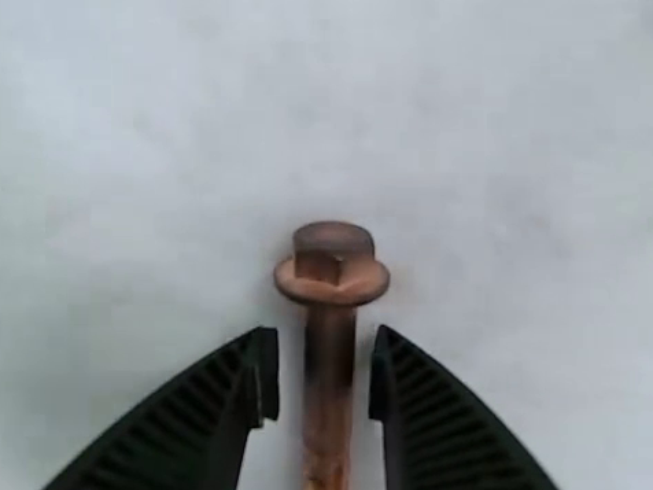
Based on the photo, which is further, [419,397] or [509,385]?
[509,385]

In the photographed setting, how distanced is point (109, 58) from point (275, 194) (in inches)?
1.51

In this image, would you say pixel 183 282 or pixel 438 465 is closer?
pixel 438 465

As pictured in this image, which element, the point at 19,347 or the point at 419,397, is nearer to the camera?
the point at 419,397

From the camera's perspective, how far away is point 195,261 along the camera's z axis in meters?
0.122

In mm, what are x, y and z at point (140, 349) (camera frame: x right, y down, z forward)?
(-39, 22, 127)

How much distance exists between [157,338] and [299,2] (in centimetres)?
7.1

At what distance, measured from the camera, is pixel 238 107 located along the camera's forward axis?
11.4 cm

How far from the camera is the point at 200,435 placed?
97mm

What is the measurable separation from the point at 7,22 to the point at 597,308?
123 mm

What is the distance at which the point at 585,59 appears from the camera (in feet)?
0.369

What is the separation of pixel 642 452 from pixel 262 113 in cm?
10.7

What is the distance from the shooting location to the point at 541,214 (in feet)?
0.393

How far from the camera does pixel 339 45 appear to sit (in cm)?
11.2

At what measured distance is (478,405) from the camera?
4.05 inches

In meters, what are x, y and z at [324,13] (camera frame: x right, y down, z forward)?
(0.000, -0.041, 0.110)

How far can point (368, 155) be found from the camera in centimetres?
11.7

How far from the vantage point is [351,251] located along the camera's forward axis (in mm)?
110

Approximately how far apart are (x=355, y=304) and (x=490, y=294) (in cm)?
3.0

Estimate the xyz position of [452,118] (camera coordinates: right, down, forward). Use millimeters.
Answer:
(23, -23, 115)
